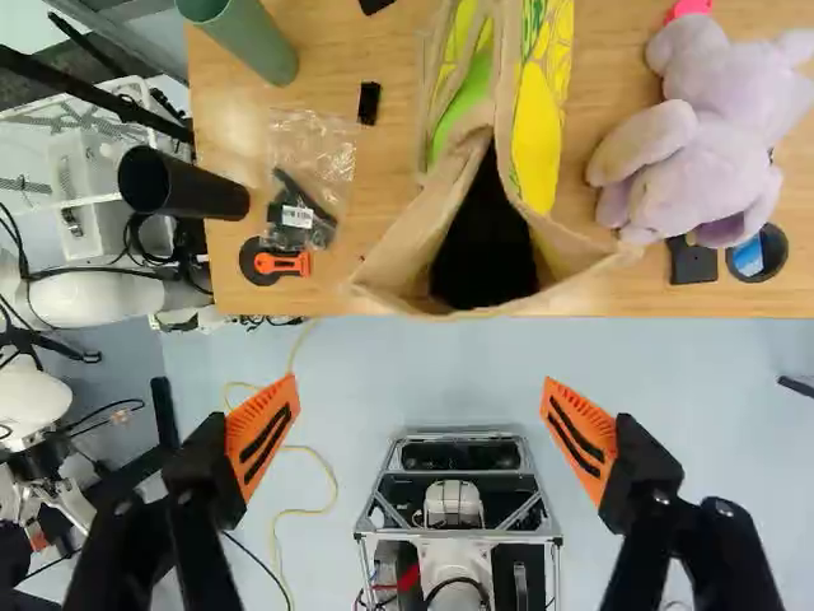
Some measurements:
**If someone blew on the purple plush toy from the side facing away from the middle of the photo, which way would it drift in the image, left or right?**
left

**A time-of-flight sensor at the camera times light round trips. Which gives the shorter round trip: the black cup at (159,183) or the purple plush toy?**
the purple plush toy

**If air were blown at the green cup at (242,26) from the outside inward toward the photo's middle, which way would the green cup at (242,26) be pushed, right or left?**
right

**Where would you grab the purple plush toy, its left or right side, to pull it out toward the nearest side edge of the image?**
right

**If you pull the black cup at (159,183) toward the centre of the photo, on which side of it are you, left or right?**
right

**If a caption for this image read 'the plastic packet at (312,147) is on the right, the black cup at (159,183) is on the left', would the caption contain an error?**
no

